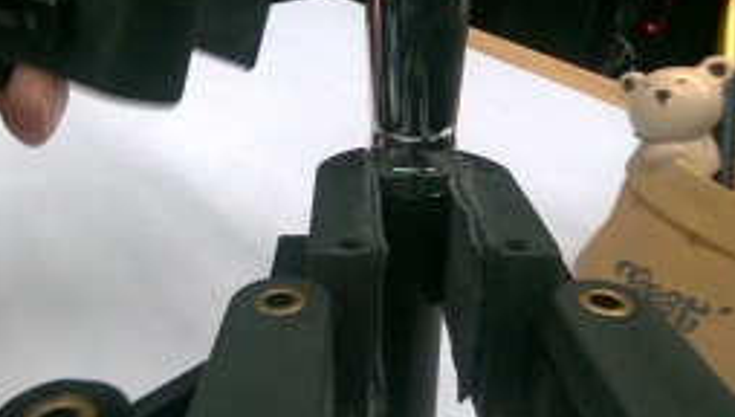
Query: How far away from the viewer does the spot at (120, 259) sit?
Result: About 0.258 m.
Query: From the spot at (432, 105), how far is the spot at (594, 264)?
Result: About 0.179 m.
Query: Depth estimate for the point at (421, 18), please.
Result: About 0.078 m.
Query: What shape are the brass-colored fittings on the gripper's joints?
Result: Round, like rings
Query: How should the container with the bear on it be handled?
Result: Hold it gently by its body and keep it upright, rather than pulling on the bear figure.
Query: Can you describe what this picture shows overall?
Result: A black gripper with brass-ringed joints reaches over a white surface, with a shiny, dark cylindrical object between its jaws. On the right is a tan container decorated with a small bear figure, and a fingertip shows beside a dark object at the upper left. The background beyond the white surface is dark.
